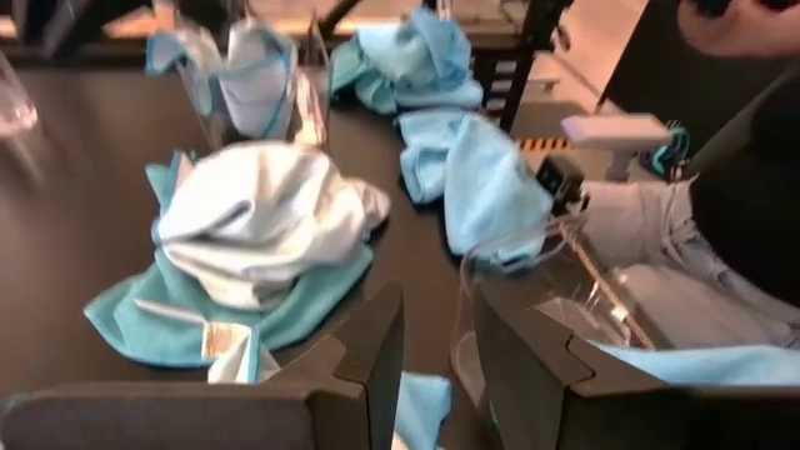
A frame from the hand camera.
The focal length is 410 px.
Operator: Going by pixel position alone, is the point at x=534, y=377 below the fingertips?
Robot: Yes.
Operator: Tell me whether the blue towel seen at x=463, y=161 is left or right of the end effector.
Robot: Right, I think.
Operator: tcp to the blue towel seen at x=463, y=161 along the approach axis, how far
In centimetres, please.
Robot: Looks like 36.1 cm.
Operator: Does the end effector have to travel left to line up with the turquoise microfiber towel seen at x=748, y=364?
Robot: no
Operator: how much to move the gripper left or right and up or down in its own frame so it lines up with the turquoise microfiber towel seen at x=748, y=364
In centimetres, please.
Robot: The gripper should go 19.9 cm to the right and 10.5 cm down.
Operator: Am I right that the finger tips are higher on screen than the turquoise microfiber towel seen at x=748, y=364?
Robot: Yes.
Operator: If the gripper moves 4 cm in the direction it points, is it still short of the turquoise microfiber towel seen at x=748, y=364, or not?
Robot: yes
